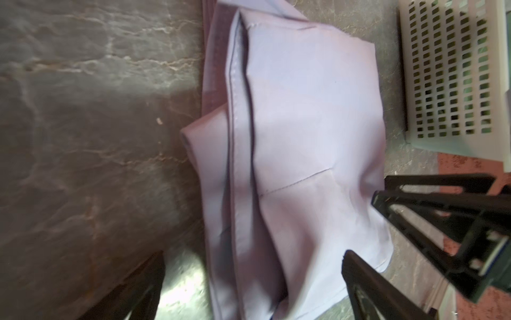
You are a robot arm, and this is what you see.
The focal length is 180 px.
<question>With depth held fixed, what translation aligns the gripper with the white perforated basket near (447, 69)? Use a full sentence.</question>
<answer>Pointing the fingers straight at the white perforated basket near (447, 69) calls for a shift of 280 mm right and 79 mm up.</answer>
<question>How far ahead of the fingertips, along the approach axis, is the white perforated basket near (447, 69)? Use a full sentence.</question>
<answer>The white perforated basket near (447, 69) lies ahead of the gripper tips, along the gripper axis, by 217 mm.</answer>
